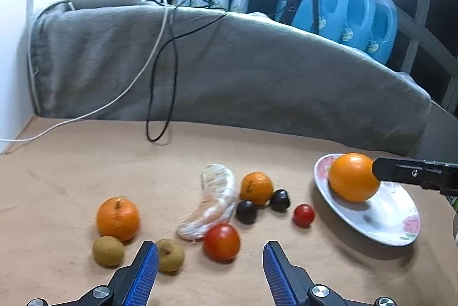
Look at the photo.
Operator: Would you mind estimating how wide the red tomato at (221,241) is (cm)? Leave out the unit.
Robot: 3.4
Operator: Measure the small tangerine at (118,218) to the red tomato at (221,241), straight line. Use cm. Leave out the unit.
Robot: 9.0
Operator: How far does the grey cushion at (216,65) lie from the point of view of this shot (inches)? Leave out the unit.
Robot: 12.6
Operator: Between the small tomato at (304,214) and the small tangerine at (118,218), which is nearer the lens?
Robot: small tangerine
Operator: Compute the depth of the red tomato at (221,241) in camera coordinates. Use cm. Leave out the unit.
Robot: 19.2
